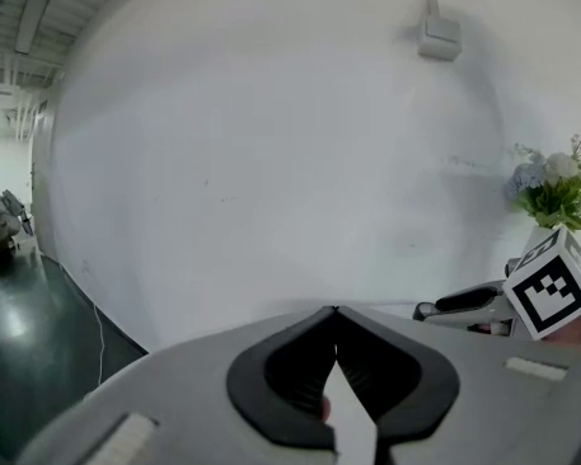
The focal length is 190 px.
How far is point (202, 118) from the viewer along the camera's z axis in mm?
447

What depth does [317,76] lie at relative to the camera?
32.7 centimetres

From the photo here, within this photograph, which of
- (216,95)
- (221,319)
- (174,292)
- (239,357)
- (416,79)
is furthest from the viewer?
(174,292)

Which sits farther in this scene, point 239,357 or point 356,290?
point 356,290

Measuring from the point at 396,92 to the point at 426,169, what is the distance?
0.171 metres

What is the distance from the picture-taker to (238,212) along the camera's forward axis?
0.462m

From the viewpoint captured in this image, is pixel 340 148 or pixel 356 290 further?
pixel 356 290

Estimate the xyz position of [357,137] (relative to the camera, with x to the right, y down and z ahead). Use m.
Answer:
(0.127, -0.187, 0.330)

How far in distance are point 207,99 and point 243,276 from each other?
468mm

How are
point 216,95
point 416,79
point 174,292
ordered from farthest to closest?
1. point 174,292
2. point 216,95
3. point 416,79

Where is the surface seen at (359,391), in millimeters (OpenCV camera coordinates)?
(33, 89, 85)

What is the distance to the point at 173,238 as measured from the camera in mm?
569

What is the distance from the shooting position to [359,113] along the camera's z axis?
317mm

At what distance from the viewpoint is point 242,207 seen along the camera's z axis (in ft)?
1.494

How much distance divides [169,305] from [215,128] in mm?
625

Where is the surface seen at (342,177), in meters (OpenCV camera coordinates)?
(0.101, -0.110, 0.359)

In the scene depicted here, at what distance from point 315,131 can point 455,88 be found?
0.314 metres

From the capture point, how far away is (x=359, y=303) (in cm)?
40.7

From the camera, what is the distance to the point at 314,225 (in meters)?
0.402

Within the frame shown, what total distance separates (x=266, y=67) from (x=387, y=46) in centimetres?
27.5

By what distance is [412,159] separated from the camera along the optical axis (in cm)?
30.2

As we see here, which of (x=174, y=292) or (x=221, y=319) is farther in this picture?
(x=174, y=292)

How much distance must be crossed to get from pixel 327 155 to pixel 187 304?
635 millimetres
